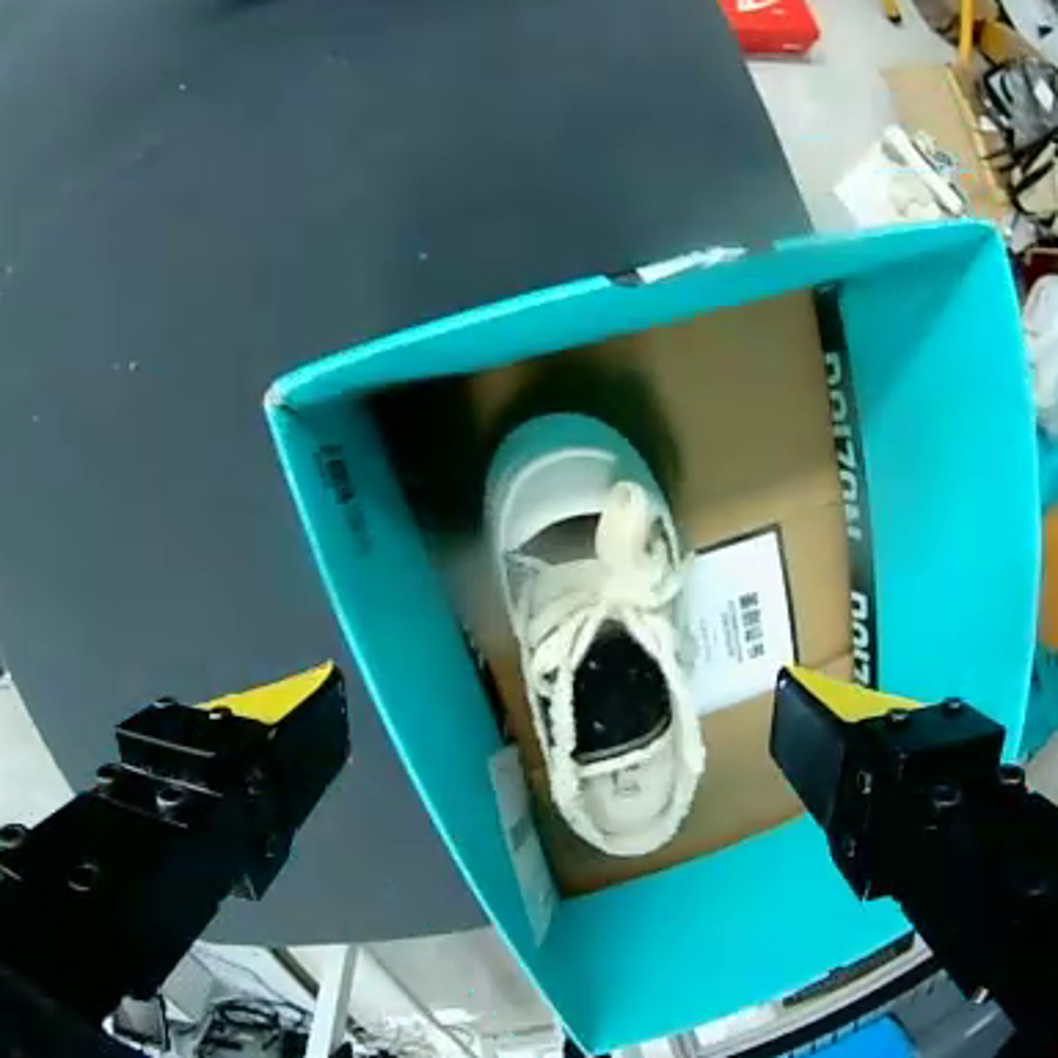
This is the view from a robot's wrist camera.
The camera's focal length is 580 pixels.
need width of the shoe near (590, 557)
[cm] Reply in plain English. The span of the shoe near (590, 557) from edge to edge is 7.3 cm.
